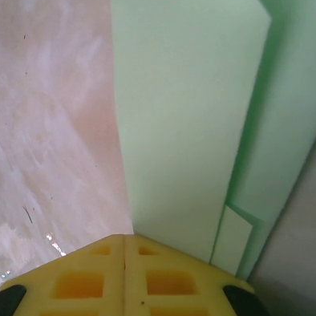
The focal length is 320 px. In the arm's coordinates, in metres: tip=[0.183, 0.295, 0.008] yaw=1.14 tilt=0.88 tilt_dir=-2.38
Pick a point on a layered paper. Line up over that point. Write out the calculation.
Layered paper: at (189, 97)
Spot straight below the gripper: (136, 247)
Error right in the image: about 0.023 m
Error up in the image: about 0.046 m
Image right, in the arm's axes = (cos(yaw), sin(yaw)) = (cos(1.14), sin(1.14)) = (0.418, 0.909)
Image up, in the arm's axes = (-sin(yaw), cos(yaw)) = (-0.909, 0.418)
Move = error right * image right + error up * image up = 0.023 * (0.418, 0.909) + 0.046 * (-0.909, 0.418) = (-0.032, 0.040) m
Target = tip + move = (0.183, 0.295) + (-0.032, 0.040) = (0.151, 0.335) m
Distance to move = sqrt((-0.032)^2 + 0.040^2) = 0.051 m
Lined up before moving (within 0.02 m)? 0.051 >= 0.02, so no
